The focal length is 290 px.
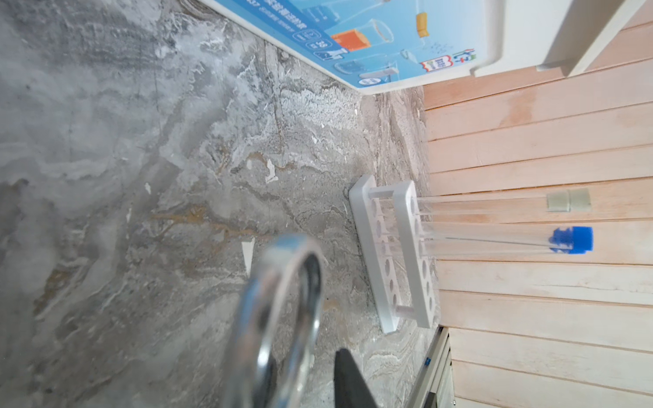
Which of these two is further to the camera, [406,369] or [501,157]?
[501,157]

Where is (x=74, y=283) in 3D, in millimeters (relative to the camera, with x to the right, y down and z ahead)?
(-80, 24, 88)

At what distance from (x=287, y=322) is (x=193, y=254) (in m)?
0.08

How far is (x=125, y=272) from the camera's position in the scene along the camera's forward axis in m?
0.10

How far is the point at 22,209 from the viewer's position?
78mm

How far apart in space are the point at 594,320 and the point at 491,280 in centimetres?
16.8

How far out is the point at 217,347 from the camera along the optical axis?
135mm

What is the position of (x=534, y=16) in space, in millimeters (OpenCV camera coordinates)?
(98, -84, 146)

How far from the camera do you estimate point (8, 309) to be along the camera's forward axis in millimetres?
75

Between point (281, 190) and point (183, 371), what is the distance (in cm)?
10.2

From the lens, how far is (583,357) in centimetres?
59.1

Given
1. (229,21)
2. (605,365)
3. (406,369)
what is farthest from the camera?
(605,365)

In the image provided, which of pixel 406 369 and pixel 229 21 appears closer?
pixel 229 21

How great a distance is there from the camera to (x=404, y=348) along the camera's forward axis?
1.282ft

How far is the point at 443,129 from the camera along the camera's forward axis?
68.1 cm

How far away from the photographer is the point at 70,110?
0.09 metres

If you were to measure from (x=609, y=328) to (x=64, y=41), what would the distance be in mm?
809

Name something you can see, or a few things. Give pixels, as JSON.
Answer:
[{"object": "handle ring", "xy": [280, 337]}]
